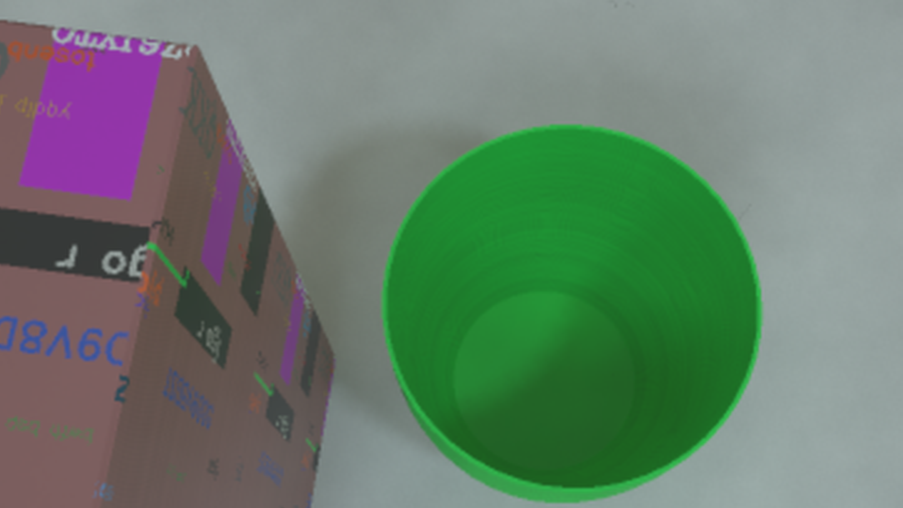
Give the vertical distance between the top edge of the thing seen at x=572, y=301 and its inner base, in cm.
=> roughly 8.7 cm
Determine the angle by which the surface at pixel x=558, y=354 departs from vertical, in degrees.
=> roughly 90°
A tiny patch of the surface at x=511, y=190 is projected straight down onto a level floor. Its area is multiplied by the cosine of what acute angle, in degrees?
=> roughly 85°
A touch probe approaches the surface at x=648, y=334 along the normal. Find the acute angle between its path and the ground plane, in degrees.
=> roughly 20°
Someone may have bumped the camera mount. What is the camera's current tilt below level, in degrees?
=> roughly 73°
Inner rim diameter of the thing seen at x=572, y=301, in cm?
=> roughly 8.3 cm
